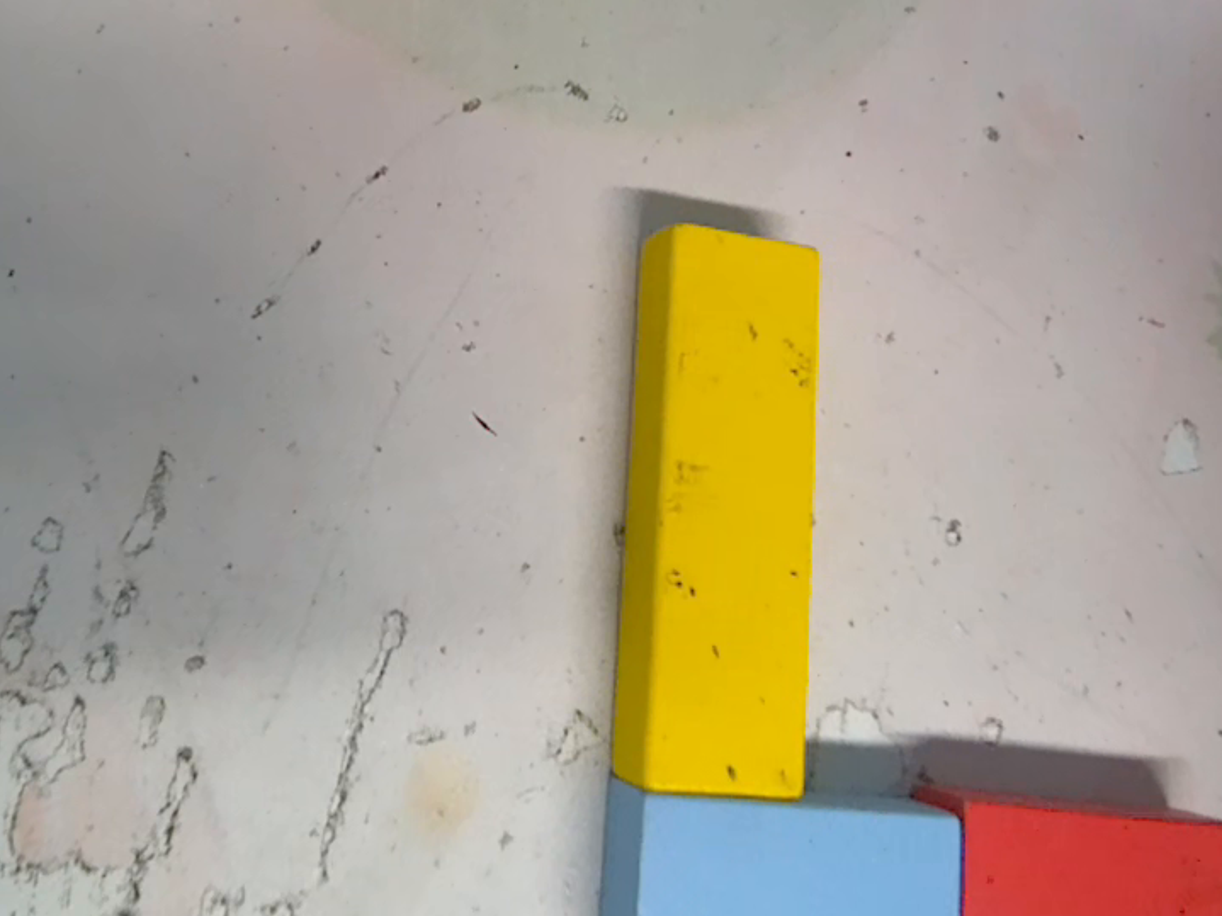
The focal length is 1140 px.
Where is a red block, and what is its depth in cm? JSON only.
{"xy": [1100, 899], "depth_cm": 20.3}
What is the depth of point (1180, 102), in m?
0.253
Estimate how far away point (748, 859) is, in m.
0.187
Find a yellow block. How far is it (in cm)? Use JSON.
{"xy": [714, 559], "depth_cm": 19.4}
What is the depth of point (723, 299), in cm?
20.2
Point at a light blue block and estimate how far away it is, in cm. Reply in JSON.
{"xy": [828, 877], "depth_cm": 19.0}
